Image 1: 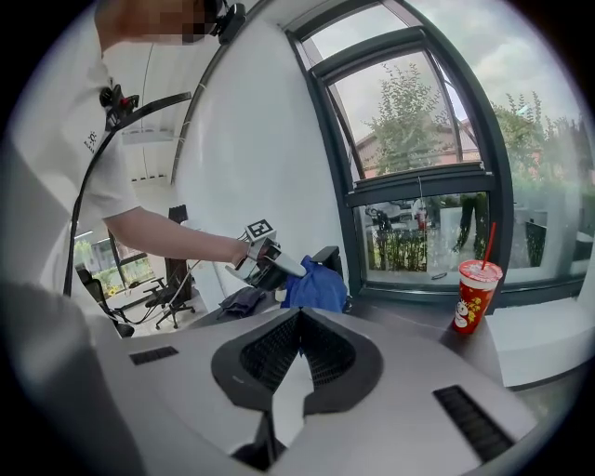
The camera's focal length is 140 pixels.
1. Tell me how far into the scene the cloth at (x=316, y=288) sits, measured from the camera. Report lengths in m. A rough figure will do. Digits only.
0.27
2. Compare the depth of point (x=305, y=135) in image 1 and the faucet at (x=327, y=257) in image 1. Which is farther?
point (x=305, y=135) in image 1
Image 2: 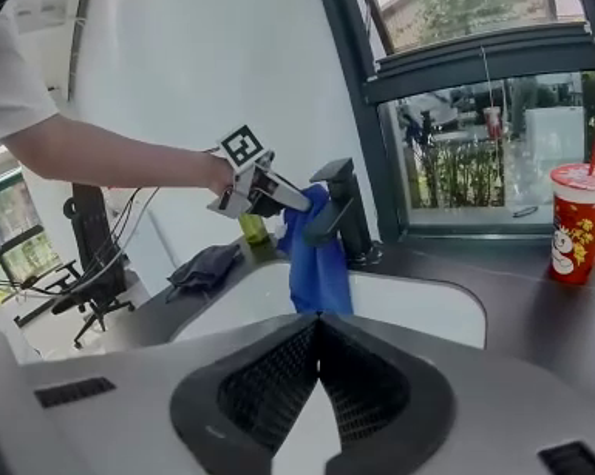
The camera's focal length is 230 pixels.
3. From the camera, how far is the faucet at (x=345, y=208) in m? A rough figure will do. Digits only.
0.34
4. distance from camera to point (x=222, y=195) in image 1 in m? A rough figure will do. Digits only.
1.04
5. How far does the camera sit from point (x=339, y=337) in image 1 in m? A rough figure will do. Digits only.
0.06
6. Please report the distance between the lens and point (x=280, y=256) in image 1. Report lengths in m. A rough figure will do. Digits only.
0.31
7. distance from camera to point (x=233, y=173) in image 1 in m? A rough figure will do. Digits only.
0.86
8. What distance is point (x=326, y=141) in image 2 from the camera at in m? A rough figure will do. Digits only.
0.61
